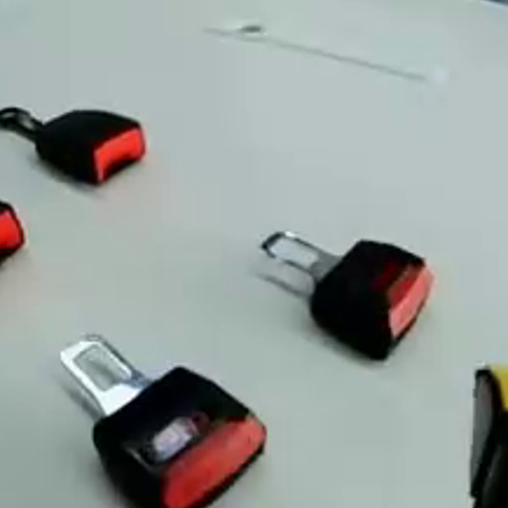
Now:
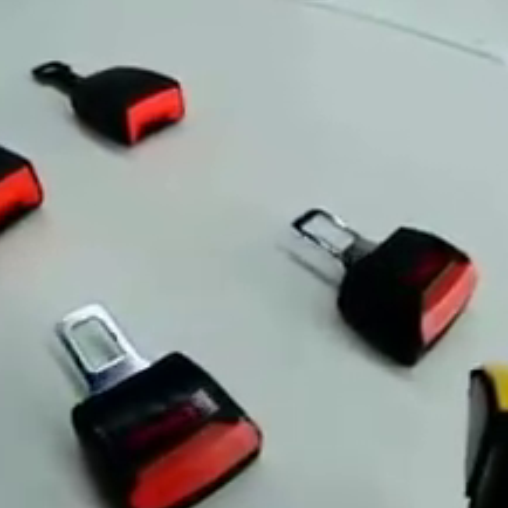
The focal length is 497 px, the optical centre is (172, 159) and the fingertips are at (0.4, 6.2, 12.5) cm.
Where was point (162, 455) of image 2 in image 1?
[184, 456]
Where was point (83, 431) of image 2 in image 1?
[103, 448]
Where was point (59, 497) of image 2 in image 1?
out of view
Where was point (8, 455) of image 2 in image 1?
[33, 478]
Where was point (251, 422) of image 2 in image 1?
[256, 419]
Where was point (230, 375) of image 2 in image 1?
[229, 381]
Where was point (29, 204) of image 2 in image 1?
[12, 246]
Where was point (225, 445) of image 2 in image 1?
[238, 442]
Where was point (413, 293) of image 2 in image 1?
[378, 297]
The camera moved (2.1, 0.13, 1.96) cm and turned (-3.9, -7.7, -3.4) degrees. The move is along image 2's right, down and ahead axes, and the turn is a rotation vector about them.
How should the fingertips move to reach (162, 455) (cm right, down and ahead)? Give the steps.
In image 1: (184, 456)
Lens distortion: large, but it mostly cancels out here
With the camera's turn undone = (184, 456) rotated by (3.9, 7.7, 3.4) degrees = (233, 417)
Disparity in x = 233 − 162 = 71 px
Pixels from centre = 233 − 172 = 61 px
Depth = (focal length × move right − pixels from centre × move ahead) / disparity = (497 × 2.1 − 61 × 1.96) / 71 = (1043.7 − 119.56) / 71 = 924.14 / 71 = 13.0 cm
Right of the camera ≈ -0.3 cm
Down from the camera ≈ 8.9 cm
From the fingertips = (right, down, depth) − fingertips = (-0.3, 8.9, 13.0) − (0.4, 6.2, 12.5) = (-0.7, 2.7, 0.5) cm
Between the fingers? no
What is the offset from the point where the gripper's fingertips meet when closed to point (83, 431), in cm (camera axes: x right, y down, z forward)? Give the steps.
In image 1: (103, 448)
Lens distortion: large, but it mostly cancels out here
With the camera's turn undone = (103, 448) rotated by (3.9, 7.7, 3.4) degrees = (156, 399)
Disparity in x = 156 − 83 = 73 px
Pixels from centre = 156 − 172 = -16 px
Depth = (focal length × move right − pixels from centre × move ahead) / disparity = (497 × 2.1 − (-16) × 1.96) / 73 = (1043.7 − (-31.36)) / 73 = 1075.06 / 73 = 14.7 cm
Right of the camera ≈ -3.0 cm
Down from the camera ≈ 9.1 cm
From the fingertips = (right, down, depth) − fingertips = (-3.0, 9.1, 14.7) − (0.4, 6.2, 12.5) = (-3.4, 2.9, 2.2) cm
Between the fingers? no
